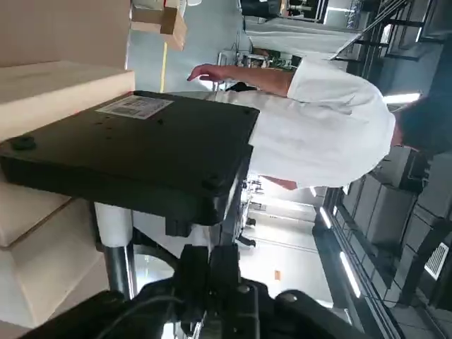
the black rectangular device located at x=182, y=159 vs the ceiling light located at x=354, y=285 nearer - the black rectangular device
